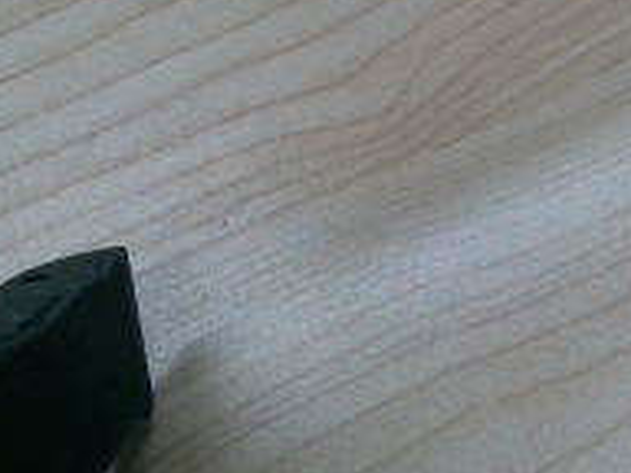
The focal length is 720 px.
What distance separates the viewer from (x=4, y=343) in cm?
6.8

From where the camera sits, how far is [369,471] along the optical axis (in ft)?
0.297

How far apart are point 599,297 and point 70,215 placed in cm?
7.9

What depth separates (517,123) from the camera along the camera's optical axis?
0.112 meters

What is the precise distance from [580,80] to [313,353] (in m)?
0.062

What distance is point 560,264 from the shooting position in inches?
3.92

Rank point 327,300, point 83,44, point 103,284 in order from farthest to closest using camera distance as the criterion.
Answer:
point 83,44, point 327,300, point 103,284

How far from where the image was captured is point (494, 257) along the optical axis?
0.334 ft

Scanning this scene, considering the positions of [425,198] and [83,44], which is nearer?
[425,198]

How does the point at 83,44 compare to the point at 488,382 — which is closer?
the point at 488,382

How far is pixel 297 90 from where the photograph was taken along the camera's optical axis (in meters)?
0.120

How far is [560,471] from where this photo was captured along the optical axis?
0.284ft

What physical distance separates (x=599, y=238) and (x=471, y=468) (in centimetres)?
3.9

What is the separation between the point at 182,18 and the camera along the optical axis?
13.0cm

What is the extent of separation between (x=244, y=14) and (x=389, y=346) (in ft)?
0.213

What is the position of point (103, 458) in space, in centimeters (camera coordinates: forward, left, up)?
(8.0, 2.2, -2.4)

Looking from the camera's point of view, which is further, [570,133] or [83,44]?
[83,44]

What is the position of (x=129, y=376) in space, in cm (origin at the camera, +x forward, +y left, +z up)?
(8.6, 2.1, -1.6)

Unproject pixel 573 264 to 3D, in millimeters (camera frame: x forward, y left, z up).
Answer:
(99, -37, -4)

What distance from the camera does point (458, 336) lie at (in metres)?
0.097

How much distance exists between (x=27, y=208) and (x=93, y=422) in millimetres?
49

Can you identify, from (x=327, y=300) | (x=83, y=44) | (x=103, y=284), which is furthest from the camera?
(x=83, y=44)
